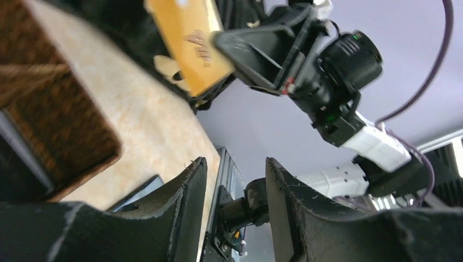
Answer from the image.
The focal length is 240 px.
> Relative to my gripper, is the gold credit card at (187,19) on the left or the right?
left
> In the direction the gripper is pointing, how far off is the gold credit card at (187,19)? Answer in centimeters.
10.7
